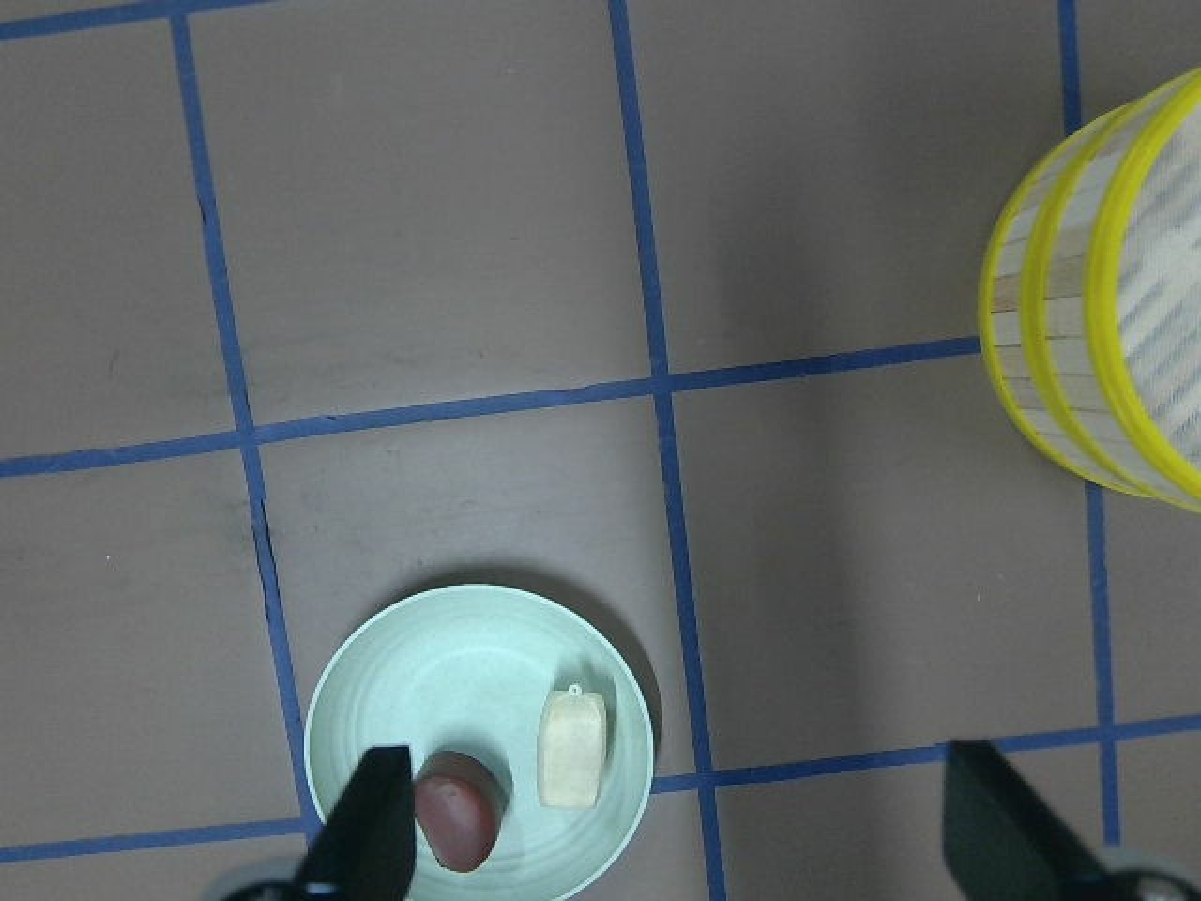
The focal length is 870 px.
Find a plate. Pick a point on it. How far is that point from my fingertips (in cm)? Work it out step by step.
Where the fingertips would meet: at (672, 765), depth ≈ 16.0 cm
Plate: at (453, 671), depth ≈ 51.3 cm
Forward = object depth − fingertip depth = 51.3 − 16.0 = 35.3 cm
Right of the fingertips ≈ -10.4 cm
Down from the fingertips ≈ 7.3 cm
Distance = √(forward² + right² + down²) = √(35.3² + (-10.4)² + 7.3²) = 37.5 cm
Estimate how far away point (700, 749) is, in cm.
52.0
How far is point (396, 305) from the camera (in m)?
0.49
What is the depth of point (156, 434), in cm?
50.3
